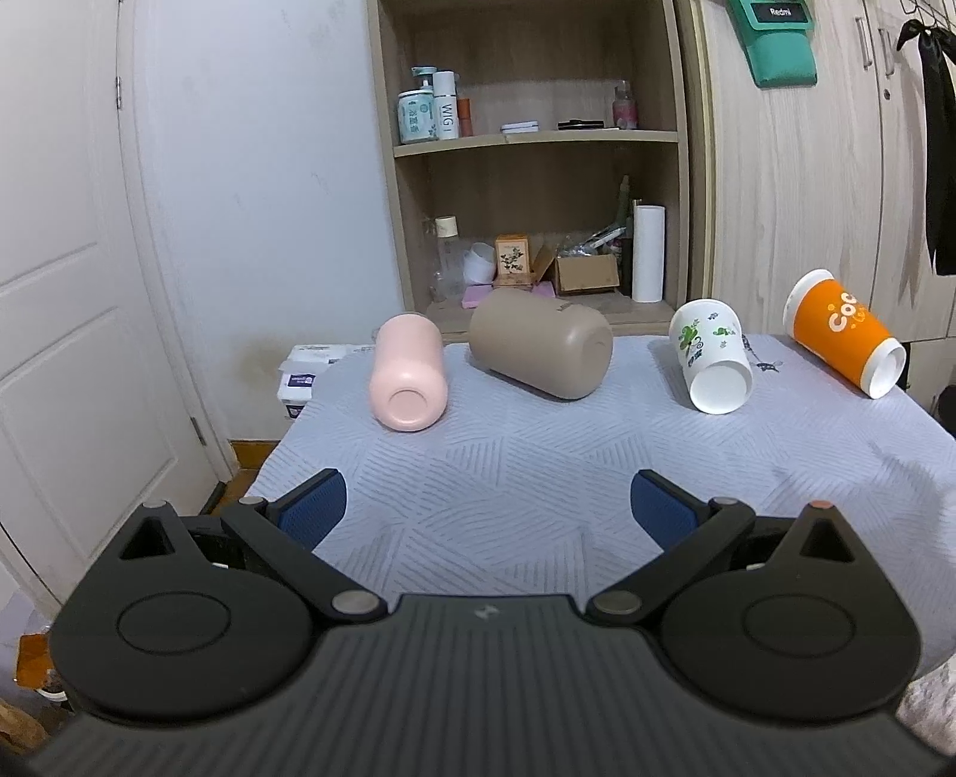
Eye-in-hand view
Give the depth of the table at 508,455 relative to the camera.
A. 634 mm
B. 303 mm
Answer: B.
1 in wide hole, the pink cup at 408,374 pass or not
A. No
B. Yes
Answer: A.
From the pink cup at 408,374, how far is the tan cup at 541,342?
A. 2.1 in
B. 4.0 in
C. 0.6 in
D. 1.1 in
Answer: B.
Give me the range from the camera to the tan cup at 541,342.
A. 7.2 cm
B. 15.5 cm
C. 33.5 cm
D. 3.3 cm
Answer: C.
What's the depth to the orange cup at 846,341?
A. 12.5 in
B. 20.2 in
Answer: A.
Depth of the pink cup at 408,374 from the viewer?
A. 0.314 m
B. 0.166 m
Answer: A.
